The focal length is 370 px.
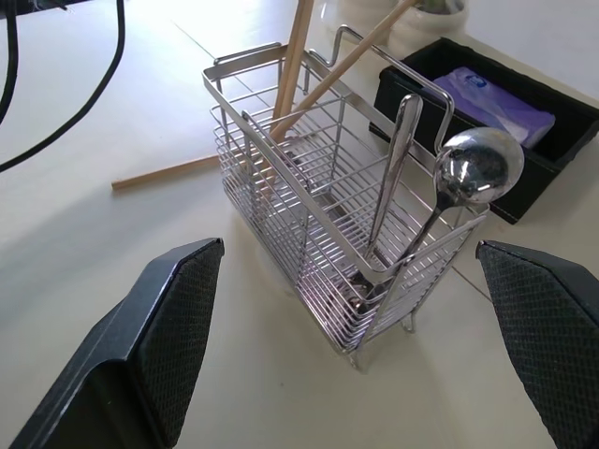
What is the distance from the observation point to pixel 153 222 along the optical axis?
35.2cm

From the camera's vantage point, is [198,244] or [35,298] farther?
[35,298]

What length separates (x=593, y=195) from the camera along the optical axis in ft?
1.335

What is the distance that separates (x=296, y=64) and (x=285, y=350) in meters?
0.227

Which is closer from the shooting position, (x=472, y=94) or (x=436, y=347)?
(x=436, y=347)

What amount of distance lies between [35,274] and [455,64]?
0.546 m

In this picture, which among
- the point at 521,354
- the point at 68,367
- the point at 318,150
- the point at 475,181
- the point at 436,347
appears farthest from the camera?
the point at 318,150

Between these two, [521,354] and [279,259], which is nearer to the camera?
[521,354]

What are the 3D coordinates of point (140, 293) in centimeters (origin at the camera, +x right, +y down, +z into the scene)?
(-2.9, 1.3, 6.9)

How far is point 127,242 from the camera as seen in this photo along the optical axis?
0.336 metres

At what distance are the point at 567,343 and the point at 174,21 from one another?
0.694 m

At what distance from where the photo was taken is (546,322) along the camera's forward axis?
73mm

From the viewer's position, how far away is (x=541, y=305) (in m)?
0.074

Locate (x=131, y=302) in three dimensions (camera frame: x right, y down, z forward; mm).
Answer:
(-30, 14, 67)

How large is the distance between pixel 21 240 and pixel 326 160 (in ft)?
1.004

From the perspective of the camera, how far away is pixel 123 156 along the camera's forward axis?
403mm

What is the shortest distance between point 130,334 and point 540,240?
0.406 m

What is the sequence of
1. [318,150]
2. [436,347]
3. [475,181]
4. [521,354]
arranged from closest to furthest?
[521,354] < [475,181] < [436,347] < [318,150]

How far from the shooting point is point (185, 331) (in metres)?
0.073

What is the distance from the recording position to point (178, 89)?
0.487 metres

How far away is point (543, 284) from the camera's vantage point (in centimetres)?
7.5

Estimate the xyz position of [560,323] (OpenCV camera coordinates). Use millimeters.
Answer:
(50, 19, 69)

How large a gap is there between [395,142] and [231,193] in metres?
0.188
